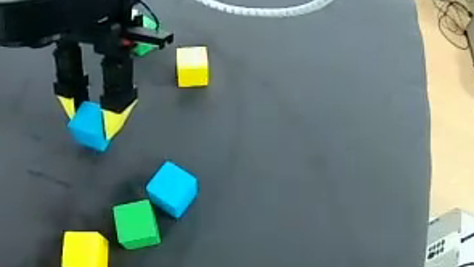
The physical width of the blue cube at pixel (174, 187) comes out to four centimetres.
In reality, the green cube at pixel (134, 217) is three centimetres wide.
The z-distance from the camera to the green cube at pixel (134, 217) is twenty-six centimetres.
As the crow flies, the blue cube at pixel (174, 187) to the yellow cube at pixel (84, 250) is nine centimetres.
